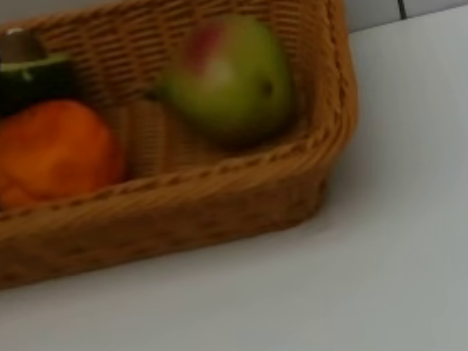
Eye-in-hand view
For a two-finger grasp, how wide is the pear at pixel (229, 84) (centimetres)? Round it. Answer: 7 centimetres
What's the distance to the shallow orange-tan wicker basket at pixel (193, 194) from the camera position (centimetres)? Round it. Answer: 49 centimetres
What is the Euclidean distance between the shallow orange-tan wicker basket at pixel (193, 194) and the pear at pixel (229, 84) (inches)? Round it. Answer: 3 inches
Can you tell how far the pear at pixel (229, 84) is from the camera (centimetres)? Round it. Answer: 55 centimetres
